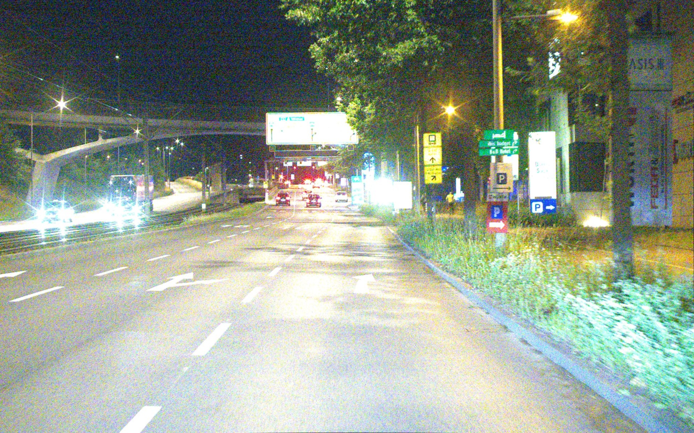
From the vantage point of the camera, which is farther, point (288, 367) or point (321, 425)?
point (288, 367)

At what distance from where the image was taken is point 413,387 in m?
10.2

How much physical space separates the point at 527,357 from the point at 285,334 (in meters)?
3.04

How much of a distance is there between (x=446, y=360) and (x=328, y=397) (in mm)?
2622

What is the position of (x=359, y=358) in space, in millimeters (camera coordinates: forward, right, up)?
(11977, 148, -1410)

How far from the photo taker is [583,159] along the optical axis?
74319 mm

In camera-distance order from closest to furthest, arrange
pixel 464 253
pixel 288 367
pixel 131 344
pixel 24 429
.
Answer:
pixel 24 429 → pixel 288 367 → pixel 131 344 → pixel 464 253

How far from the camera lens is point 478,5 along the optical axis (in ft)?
103

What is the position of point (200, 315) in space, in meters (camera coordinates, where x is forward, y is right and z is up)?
(16.05, -1.88, -1.33)

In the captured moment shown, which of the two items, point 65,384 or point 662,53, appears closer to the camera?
point 65,384

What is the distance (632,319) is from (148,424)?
3.67 metres

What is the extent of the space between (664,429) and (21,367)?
19.2 ft

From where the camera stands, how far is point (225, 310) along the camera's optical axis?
16694 millimetres

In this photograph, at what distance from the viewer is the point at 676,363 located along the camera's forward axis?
8.77 metres

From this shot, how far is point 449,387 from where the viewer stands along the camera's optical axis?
10045 millimetres

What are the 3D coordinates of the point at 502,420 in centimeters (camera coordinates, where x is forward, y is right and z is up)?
(865, 110, -145)

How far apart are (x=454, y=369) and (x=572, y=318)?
162cm

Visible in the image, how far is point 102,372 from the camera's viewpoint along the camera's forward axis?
35.8ft

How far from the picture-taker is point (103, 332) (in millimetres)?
14043

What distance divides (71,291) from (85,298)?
1330mm

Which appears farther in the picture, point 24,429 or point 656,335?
point 656,335

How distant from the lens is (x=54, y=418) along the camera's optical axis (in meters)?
8.52

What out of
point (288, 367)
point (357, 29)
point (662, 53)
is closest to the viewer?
point (288, 367)
